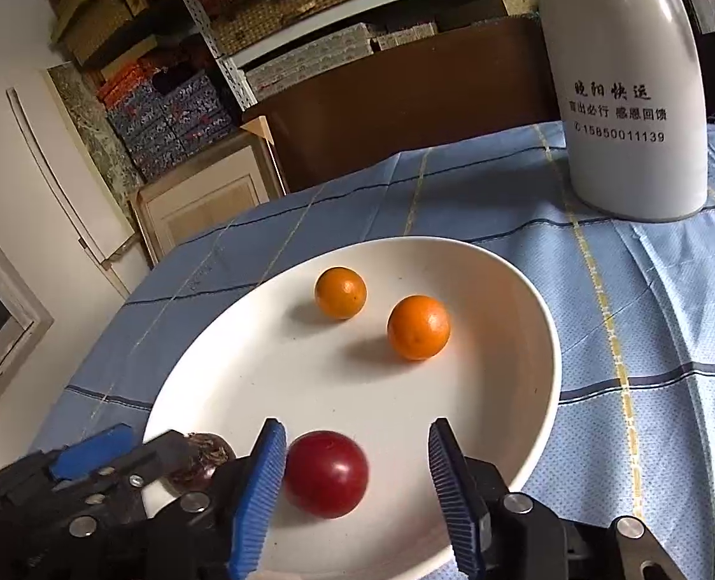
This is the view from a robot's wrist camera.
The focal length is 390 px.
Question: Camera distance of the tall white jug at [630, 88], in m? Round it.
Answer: The tall white jug at [630, 88] sits about 0.20 metres away.

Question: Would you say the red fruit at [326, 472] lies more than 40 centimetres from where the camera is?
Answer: No

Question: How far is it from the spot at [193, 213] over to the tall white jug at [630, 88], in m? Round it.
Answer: Close to 1.32 metres.

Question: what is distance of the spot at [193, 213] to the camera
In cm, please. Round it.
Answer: The camera is 127 centimetres from the spot at [193, 213].

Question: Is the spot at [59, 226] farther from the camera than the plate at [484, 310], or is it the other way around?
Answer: It would be the spot at [59, 226].

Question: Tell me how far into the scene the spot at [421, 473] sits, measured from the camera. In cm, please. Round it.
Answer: 17 centimetres from the camera.

